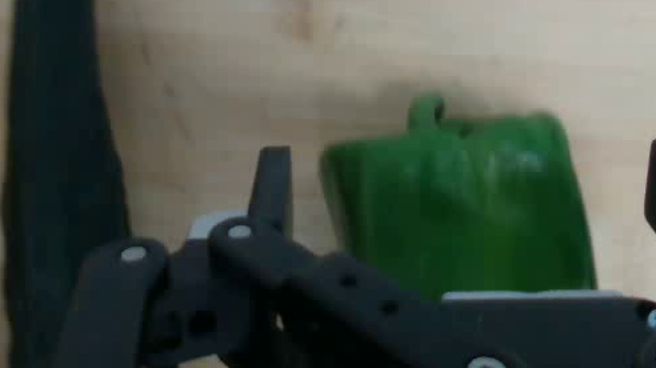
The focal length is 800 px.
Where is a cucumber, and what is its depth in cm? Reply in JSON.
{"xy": [63, 208], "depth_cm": 22.5}
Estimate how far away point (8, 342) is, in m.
0.24
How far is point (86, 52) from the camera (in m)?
0.24
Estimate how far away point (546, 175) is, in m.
0.21
